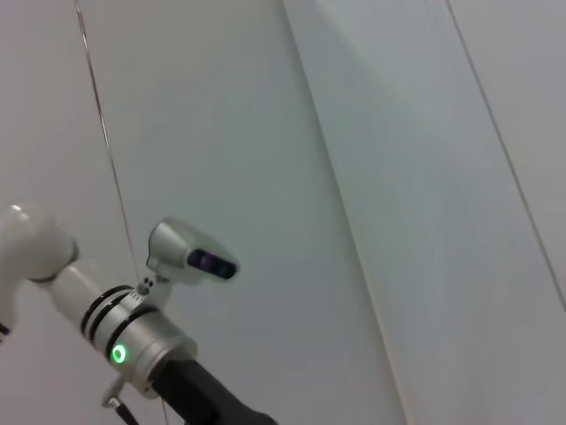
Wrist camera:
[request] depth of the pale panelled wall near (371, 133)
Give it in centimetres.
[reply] ~83.4 cm
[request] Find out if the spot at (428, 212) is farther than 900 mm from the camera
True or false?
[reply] false
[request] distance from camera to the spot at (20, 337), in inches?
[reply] ~30.0 in
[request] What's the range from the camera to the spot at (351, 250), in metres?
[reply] ~0.933 m
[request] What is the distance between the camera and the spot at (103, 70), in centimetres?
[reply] ~96.0 cm
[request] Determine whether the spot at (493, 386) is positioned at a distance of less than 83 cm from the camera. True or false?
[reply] true
